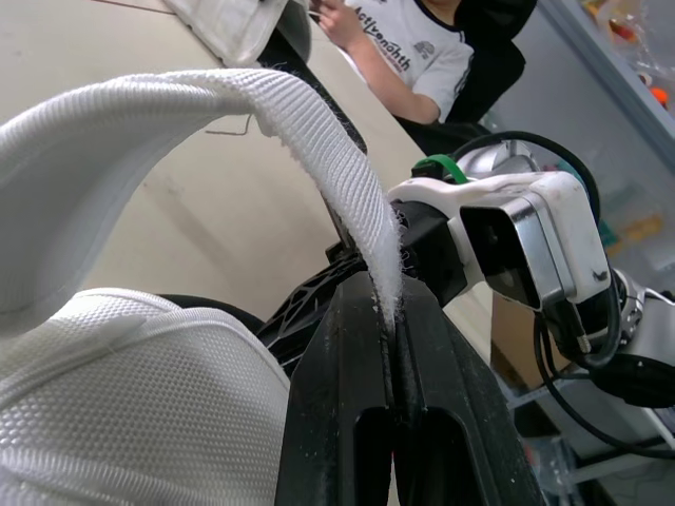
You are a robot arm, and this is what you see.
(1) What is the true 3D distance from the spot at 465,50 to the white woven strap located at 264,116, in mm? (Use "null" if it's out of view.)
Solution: roughly 1137 millimeters
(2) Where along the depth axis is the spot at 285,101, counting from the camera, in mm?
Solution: roughly 65 millimeters
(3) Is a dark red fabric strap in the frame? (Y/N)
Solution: N
